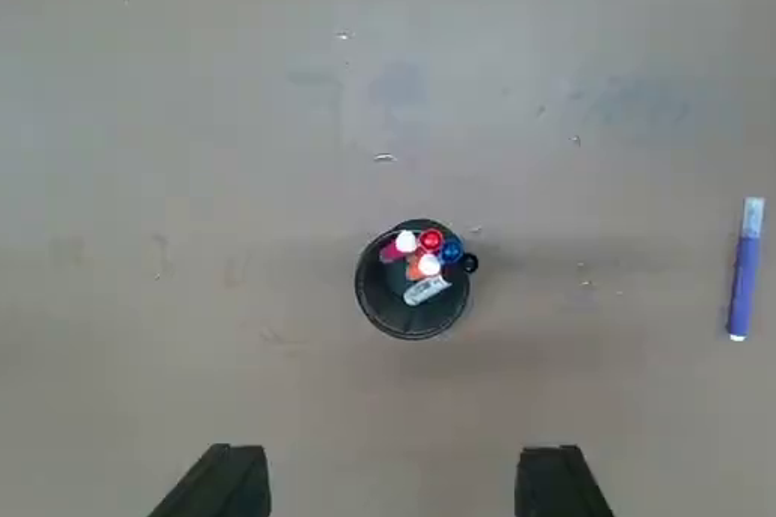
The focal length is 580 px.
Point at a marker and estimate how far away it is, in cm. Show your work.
Position in the image: (746, 269)
Edge pixels: (736, 340), (754, 197)
Size in pixels = sqrt((754 - 736)^2 + (340 - 197)^2) = 144 px
Physical size ≈ 13.4 cm
Depth = focal length * physical size / size in pixels = 580 * 13.4 / 144 = 54.0 cm
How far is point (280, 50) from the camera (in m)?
0.516
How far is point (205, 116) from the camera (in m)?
0.531
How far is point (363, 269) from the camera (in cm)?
45.7
